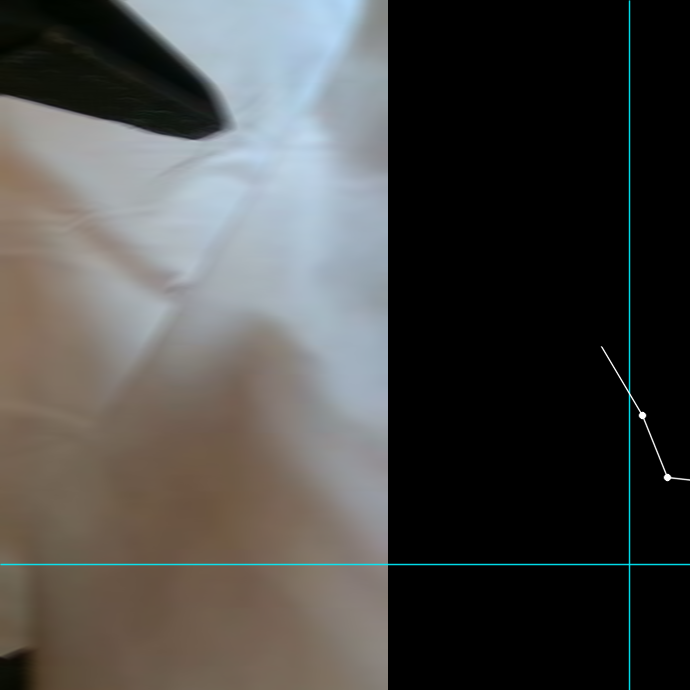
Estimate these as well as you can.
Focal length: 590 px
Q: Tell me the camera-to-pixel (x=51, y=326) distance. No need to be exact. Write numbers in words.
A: Twenty-three centimetres
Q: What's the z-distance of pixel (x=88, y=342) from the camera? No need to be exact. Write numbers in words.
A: Twenty-two centimetres
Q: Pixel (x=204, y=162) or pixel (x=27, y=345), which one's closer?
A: Pixel (x=27, y=345)
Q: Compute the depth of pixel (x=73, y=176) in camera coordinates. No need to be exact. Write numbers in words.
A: Twenty-seven centimetres
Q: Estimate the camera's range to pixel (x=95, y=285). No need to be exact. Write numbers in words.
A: Twenty-four centimetres
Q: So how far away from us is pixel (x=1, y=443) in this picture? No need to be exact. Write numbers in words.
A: Twenty centimetres
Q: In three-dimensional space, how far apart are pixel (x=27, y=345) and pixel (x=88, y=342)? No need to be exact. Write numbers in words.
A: Two centimetres
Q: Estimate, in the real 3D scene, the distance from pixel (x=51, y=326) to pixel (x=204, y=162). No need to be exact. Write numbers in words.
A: Eleven centimetres
